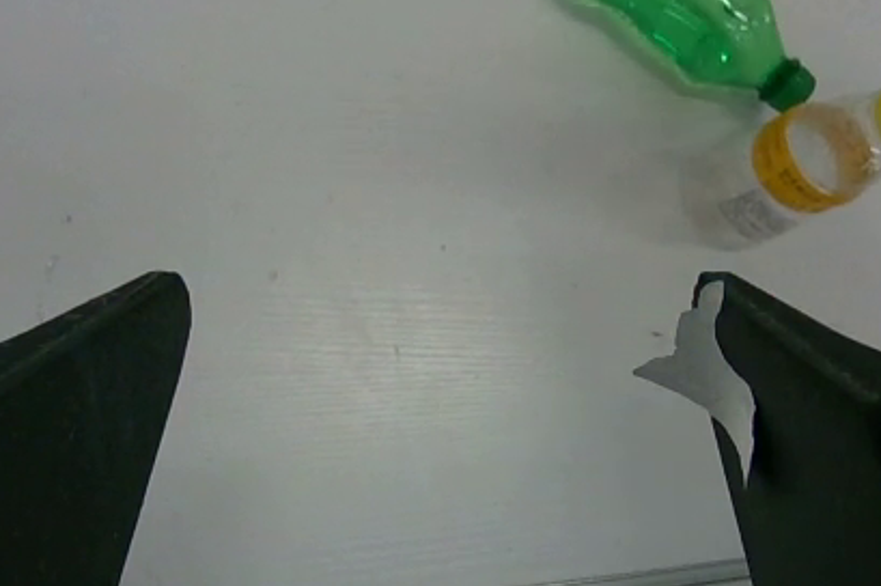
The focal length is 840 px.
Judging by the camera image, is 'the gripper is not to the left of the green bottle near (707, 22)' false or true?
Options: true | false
false
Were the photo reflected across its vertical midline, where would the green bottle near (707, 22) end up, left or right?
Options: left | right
left
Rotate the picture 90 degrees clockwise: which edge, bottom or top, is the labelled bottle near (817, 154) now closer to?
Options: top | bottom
bottom
